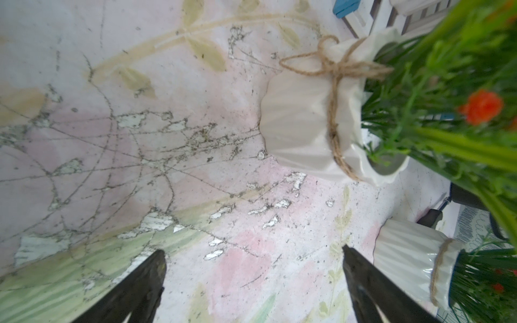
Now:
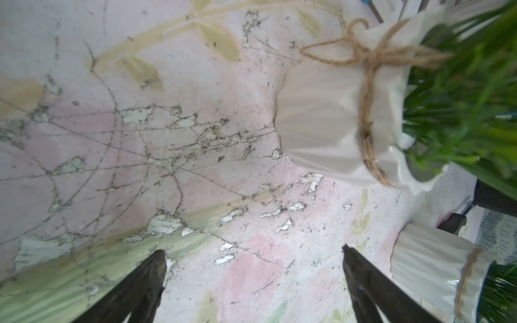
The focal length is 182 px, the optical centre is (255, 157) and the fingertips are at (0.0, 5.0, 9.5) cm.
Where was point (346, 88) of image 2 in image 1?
[317, 95]
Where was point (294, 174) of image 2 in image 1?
[278, 173]
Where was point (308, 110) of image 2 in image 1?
[287, 114]
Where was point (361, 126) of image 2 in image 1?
[329, 128]
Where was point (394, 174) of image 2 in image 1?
[357, 168]
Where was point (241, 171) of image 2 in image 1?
[229, 171]
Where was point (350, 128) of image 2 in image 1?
[321, 129]
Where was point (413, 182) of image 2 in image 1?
[375, 175]
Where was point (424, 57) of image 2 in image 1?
[373, 71]
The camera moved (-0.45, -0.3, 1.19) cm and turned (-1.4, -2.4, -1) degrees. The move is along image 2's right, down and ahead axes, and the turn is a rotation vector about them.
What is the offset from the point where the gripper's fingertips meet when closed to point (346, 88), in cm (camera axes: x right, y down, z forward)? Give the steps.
Same point in image 1: (317, 95)
Lens distortion: small
With the camera's turn undone = (317, 95) rotated by (1.4, 2.4, 1) degrees = (327, 90)
Disparity in x = 327 − 346 = -19 px
Pixels from centre = 327 − 255 = 72 px
Depth = (focal length × move right − pixels from centre × move ahead) ÷ disparity = (182 × (-0.45) − 72 × 1.19) ÷ (-19) = (-81.9 − 85.68) ÷ (-19) = -167.58 ÷ (-19) = 8.8 cm
Right of the camera ≈ 4.5 cm
Down from the camera ≈ -3.2 cm
From the fingertips = (right, down, depth) − fingertips = (4.5, -3.2, 8.8) − (0.0, 5.0, 9.5) = (4.5, -8.2, -0.7) cm
Is that point where the fingertips would close? no
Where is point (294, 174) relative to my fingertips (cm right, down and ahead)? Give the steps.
Same point in image 1: (278, 173)
Lens distortion: small
With the camera's turn undone = (278, 173) rotated by (1.4, 2.4, 1) degrees = (285, 169)
Disparity in x = 285 − 294 = -9 px, too small to triangulate
Estimated depth ≈ 15.5 cm
Right of the camera = (x − centre x) × depth ÷ focal length = (294 − 255) × 15.5 ÷ 182 = 3.3 cm
Down from the camera = (y − centre y) × depth ÷ focal length = (174 − 157) × 15.5 ÷ 182 = 1.4 cm
From the fingertips = (right, down, depth) − fingertips = (3.3, 1.4, 15.5) − (0.0, 5.0, 9.5) = (3.3, -3.6, 6.0) cm
Is that point where the fingertips would close? no
